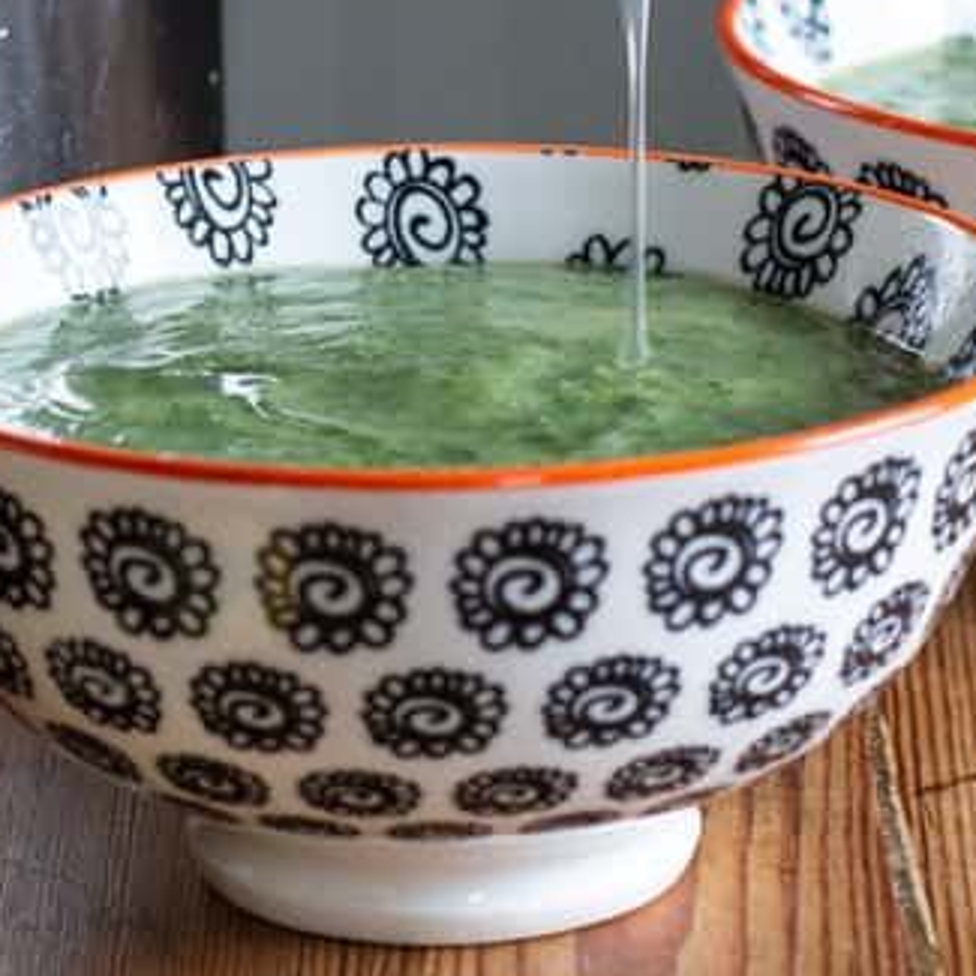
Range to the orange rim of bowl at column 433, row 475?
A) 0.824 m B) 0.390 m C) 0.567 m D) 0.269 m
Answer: C
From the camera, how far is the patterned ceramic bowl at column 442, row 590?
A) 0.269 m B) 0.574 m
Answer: B
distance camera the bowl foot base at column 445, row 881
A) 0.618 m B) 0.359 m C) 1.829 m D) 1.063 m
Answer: A
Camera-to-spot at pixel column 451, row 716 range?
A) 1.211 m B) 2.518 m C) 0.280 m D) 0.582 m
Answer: D
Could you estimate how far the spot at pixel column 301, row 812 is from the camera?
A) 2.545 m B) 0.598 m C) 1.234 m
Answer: B
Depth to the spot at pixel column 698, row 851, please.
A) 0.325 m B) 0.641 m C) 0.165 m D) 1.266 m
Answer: B
